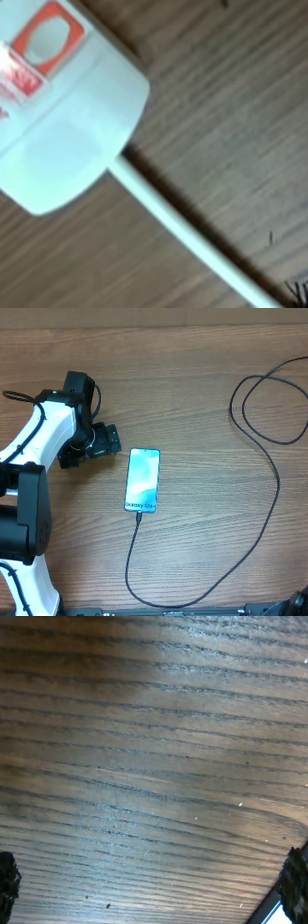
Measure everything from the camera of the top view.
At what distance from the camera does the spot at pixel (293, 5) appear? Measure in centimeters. ~20.2 cm
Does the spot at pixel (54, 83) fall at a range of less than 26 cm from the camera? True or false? True
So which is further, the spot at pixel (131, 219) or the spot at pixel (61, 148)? The spot at pixel (131, 219)
